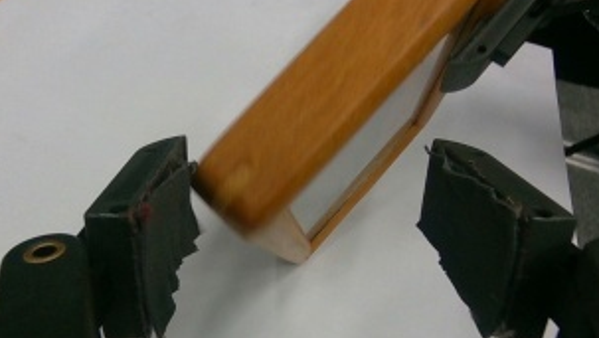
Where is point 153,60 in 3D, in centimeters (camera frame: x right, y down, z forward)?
(-12.2, -9.1, 34.7)

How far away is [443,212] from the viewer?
0.094m

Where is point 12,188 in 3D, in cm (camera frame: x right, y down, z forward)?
(-17.8, 1.2, 25.4)

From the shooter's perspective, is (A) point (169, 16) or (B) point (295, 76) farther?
(A) point (169, 16)

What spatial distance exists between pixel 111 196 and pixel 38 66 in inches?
12.54

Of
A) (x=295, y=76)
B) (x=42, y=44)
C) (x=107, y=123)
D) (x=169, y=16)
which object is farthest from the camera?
(x=169, y=16)

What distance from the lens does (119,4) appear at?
0.391m

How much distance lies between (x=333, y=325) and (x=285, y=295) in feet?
0.097

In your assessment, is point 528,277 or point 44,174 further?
point 44,174

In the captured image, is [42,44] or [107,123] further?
[42,44]

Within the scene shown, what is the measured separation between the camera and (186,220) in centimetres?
9.2

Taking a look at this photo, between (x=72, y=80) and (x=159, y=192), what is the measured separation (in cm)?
29.7

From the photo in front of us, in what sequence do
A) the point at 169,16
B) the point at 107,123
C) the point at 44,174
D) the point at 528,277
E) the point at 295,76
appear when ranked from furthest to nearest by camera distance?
the point at 169,16 → the point at 107,123 → the point at 44,174 → the point at 295,76 → the point at 528,277

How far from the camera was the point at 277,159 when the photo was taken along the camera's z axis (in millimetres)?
111

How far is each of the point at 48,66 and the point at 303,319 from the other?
276 mm

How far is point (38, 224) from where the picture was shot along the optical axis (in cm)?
24.2

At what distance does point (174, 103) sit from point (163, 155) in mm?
246

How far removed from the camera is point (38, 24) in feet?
1.172

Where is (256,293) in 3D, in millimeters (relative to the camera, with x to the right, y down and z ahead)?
(-24, 69, 237)

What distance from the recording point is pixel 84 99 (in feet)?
1.011

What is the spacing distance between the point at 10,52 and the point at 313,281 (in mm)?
302

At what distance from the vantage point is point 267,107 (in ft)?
0.325

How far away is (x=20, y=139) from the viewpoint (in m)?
0.278
